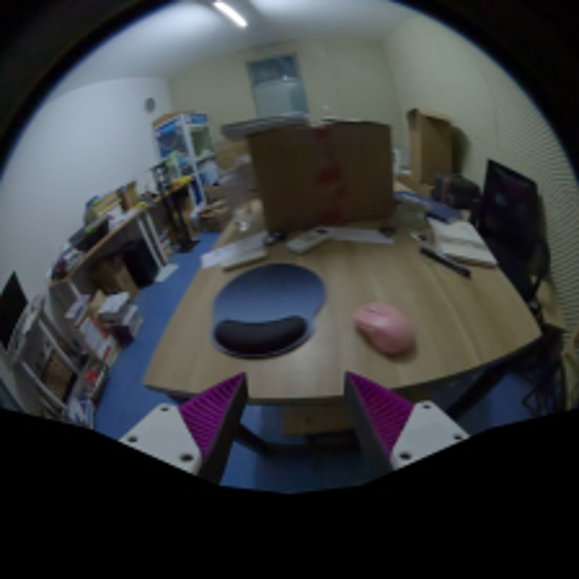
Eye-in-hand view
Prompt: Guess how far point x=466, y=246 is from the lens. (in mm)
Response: 448

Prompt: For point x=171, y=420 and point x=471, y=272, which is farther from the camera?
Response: point x=471, y=272

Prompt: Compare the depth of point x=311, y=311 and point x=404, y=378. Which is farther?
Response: point x=311, y=311

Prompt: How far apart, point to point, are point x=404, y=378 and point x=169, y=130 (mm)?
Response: 3935

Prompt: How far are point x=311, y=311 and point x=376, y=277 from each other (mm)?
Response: 161

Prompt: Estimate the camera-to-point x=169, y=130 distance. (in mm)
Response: 2442

